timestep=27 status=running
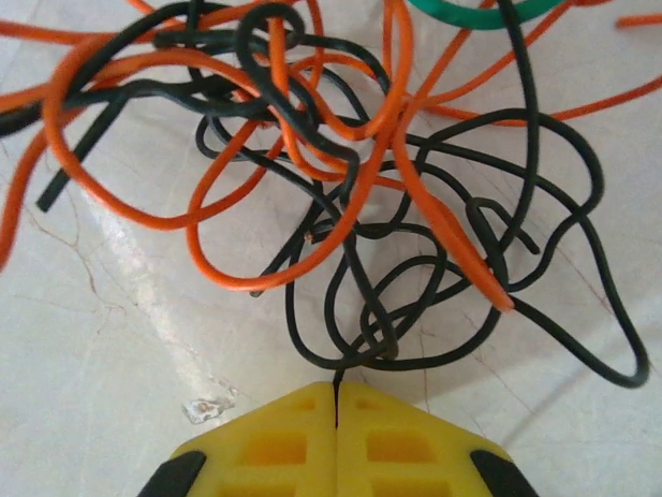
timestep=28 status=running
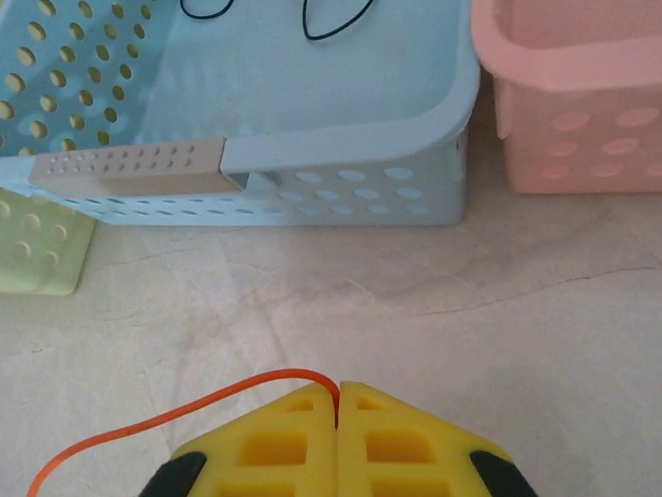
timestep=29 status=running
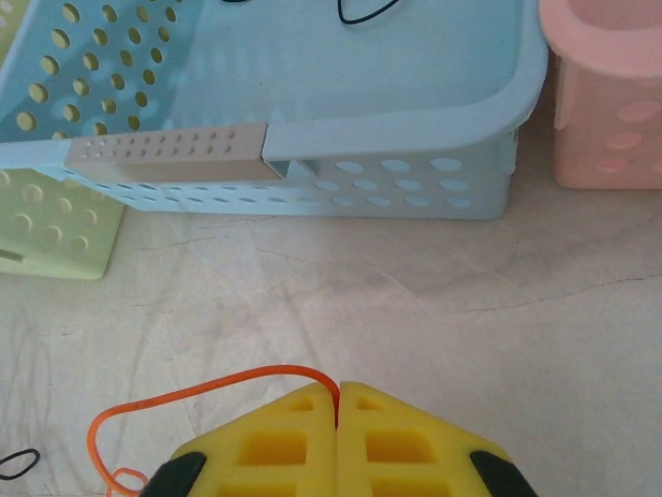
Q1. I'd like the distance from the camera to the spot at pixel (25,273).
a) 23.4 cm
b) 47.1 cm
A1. a)

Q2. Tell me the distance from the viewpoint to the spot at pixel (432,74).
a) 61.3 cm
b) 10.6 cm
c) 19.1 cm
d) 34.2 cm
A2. c)

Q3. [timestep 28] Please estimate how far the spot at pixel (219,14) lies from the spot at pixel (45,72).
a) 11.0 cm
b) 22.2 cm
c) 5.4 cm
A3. a)

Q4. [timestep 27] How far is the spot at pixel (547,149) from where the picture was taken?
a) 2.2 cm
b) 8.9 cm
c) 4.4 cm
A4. b)

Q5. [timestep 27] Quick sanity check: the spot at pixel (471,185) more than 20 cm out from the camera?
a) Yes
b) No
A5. b)

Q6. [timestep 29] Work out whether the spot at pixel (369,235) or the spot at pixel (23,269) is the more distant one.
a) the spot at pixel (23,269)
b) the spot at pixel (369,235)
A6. a)

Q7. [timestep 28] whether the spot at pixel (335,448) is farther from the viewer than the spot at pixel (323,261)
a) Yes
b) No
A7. b)

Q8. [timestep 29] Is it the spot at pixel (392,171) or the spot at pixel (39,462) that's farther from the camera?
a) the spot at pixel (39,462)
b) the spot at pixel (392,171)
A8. a)

